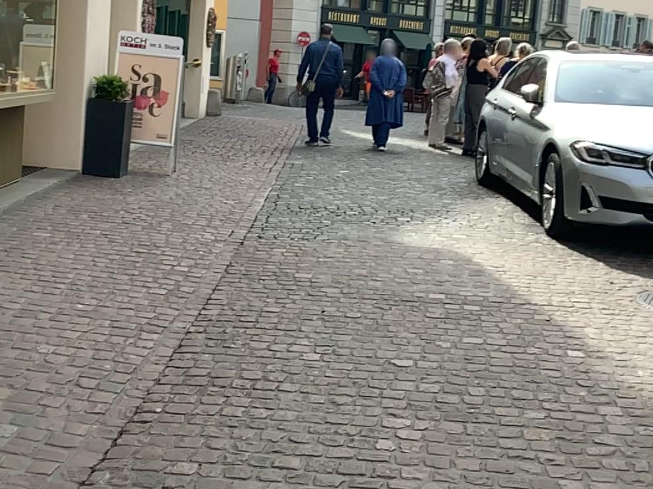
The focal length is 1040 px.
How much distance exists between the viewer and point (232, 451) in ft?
11.5

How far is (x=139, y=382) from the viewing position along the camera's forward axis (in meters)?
4.11

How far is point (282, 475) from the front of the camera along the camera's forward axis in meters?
3.32

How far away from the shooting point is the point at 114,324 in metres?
4.82

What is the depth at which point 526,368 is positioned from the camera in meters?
4.50

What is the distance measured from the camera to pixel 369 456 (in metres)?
3.50

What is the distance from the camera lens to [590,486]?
3.32 metres
